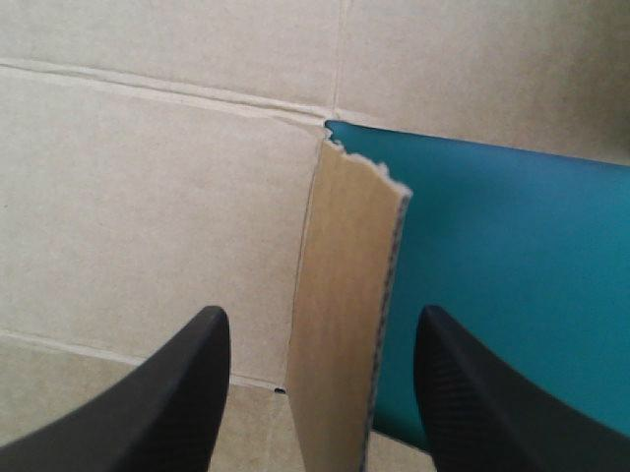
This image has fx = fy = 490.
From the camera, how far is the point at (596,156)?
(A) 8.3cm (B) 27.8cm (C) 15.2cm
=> C
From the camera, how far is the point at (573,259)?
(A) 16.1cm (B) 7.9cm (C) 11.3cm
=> A
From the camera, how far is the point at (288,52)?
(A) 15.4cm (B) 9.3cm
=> A
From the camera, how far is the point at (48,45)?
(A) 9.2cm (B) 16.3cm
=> B
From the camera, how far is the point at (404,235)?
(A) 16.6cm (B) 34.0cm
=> A
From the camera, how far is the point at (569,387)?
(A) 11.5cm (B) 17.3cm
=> B
